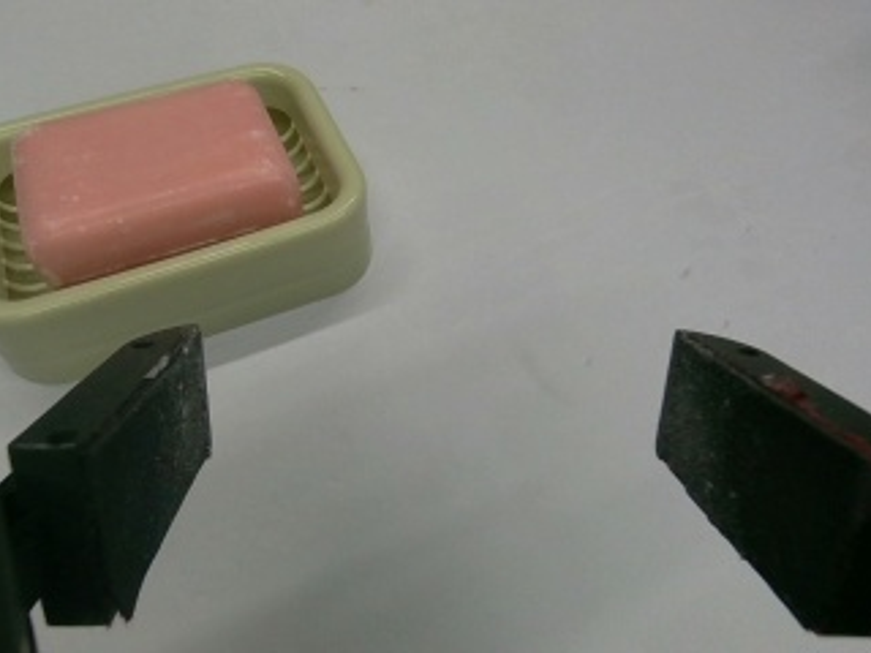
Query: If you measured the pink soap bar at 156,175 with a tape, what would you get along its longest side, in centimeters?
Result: Best guess, 7.3 cm.
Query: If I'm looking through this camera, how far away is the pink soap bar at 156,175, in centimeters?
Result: The pink soap bar at 156,175 sits about 16.5 cm away.
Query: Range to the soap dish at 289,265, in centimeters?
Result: It's roughly 18.0 cm from the lens.
